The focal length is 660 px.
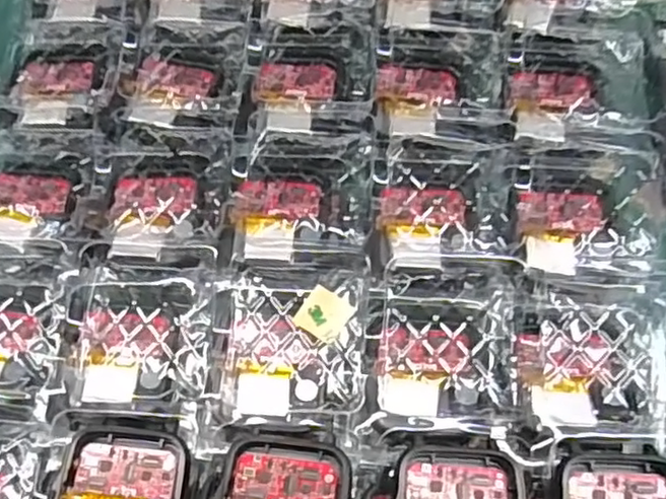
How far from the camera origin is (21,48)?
0.27 metres

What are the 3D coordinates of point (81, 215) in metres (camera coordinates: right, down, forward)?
(-0.090, -0.011, 0.233)

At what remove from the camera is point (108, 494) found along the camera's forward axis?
185 mm

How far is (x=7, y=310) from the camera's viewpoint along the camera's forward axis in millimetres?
213

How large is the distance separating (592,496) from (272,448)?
93mm

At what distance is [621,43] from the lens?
0.875ft

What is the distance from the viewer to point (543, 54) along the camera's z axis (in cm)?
26.7

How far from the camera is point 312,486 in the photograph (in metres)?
0.18

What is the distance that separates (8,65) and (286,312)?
0.520ft

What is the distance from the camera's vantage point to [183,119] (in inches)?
10.08

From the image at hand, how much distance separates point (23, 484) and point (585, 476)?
16.9cm

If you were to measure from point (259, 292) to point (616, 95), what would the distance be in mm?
152

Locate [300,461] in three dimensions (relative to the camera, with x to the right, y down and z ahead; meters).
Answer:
(-0.010, 0.063, 0.187)

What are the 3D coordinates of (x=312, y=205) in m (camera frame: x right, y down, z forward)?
(-0.008, -0.015, 0.246)

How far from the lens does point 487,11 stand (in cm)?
28.7

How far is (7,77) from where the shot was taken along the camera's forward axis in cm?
26.5

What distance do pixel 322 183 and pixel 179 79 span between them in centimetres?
7.4
